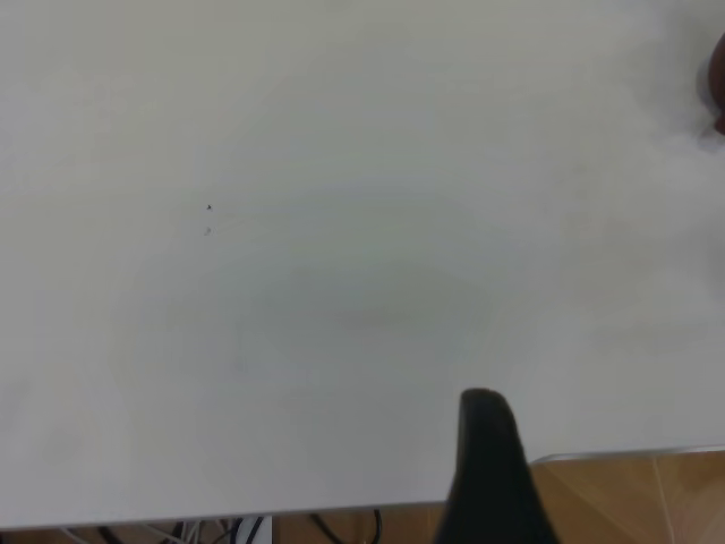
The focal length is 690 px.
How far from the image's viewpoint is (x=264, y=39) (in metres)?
0.632

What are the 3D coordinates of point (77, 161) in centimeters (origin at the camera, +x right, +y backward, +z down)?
(-24.4, -58.4, -9.9)

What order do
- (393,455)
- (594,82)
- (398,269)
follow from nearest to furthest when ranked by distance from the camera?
(393,455) → (398,269) → (594,82)

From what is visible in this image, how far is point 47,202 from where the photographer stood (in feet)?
1.865

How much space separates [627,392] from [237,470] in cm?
27.4

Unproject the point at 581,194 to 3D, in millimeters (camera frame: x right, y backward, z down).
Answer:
(168, -553, -68)

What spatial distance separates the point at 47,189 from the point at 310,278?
0.234 m

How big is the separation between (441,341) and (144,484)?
22.7 cm

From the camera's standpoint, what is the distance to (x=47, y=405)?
49.8 centimetres

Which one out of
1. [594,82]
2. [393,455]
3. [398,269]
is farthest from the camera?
[594,82]

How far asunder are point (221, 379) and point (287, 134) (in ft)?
0.711

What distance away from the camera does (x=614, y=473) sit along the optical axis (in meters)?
1.360

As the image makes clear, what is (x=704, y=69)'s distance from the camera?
1.964ft

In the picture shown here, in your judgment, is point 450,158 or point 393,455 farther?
point 450,158

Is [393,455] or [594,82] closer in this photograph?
[393,455]

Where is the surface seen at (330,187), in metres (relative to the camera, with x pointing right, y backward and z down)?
(-0.033, -0.565, -0.076)

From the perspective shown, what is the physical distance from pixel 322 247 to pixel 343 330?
72mm

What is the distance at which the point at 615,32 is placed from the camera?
62.0 cm

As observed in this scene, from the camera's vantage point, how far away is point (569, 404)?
48.4 centimetres

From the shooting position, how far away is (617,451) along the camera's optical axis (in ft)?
1.544

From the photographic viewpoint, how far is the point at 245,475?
472mm

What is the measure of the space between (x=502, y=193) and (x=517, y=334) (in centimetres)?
12.0

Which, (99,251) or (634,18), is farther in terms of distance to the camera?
(634,18)
